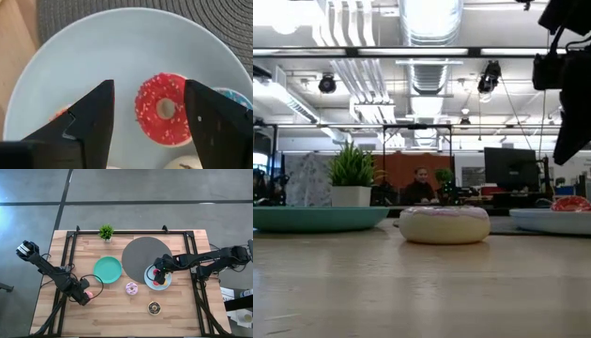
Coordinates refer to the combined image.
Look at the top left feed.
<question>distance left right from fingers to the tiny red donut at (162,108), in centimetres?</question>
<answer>Looks like 1.0 cm right.</answer>
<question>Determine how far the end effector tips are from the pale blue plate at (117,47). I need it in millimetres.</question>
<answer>It measures 92 mm.</answer>
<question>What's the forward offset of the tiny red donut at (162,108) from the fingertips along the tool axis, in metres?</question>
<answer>Looks like 0.040 m.</answer>
